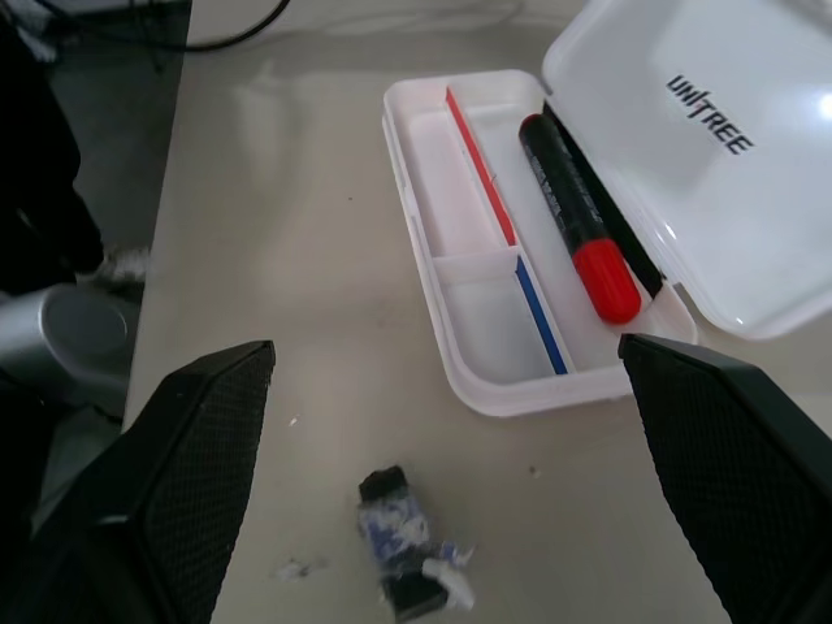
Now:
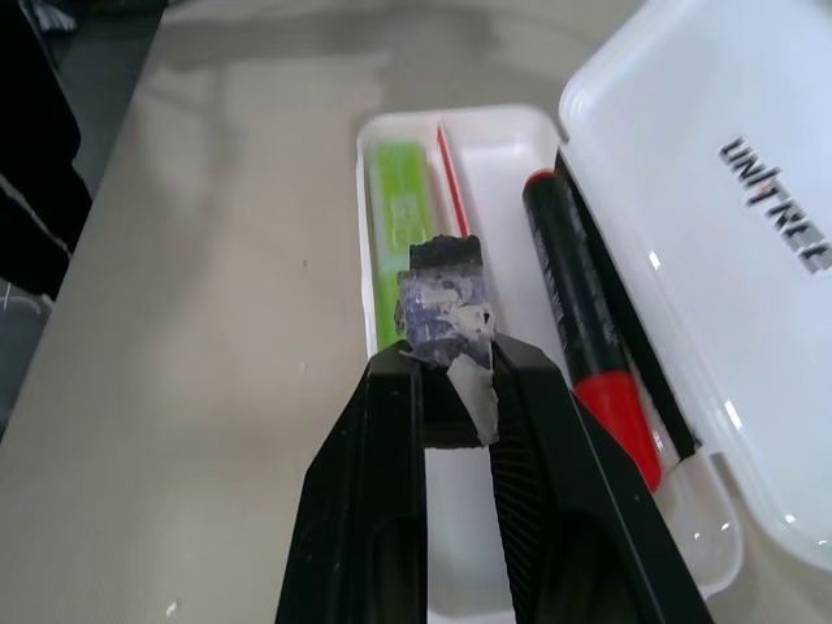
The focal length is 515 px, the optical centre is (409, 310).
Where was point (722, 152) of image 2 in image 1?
[667, 85]
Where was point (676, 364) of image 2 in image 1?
[645, 233]
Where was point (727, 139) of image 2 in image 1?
[670, 77]
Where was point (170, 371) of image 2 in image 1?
[260, 277]
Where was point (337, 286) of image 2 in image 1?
[381, 211]
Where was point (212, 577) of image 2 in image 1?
[321, 402]
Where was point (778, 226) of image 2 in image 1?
[710, 128]
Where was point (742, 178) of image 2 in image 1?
[683, 101]
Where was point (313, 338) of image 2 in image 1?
[368, 248]
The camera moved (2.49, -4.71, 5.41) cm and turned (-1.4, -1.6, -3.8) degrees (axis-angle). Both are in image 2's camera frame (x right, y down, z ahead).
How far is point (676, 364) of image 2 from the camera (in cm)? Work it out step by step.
Match in image 1: (645, 233)
Lens distortion: small
With the camera's turn undone = (645, 233) rotated by (1.4, 1.6, 3.8) degrees = (669, 236)
Disparity in y = 236 − 364 = -128 px
Pixels from centre = 236 − 310 = -74 px
Depth = (focal length × move down − pixels from centre × move ahead) / disparity = (515 × (-4.71) − (-74) × 5.41) / (-128) = (-2425.65 − (-400.34)) / (-128) = -2025.31 / (-128) = 15.8 cm
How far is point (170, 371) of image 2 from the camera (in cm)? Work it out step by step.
Match in image 1: (260, 277)
Lens distortion: small
With the camera's turn undone = (260, 277) rotated by (1.4, 1.6, 3.8) degrees = (278, 255)
Disparity in y = 255 − 371 = -116 px
Pixels from centre = 255 − 310 = -55 px
Depth = (focal length × move down − pixels from centre × move ahead) / disparity = (515 × (-4.71) − (-55) × 5.41) / (-116) = (-2425.65 − (-297.55)) / (-116) = -2128.1 / (-116) = 18.3 cm
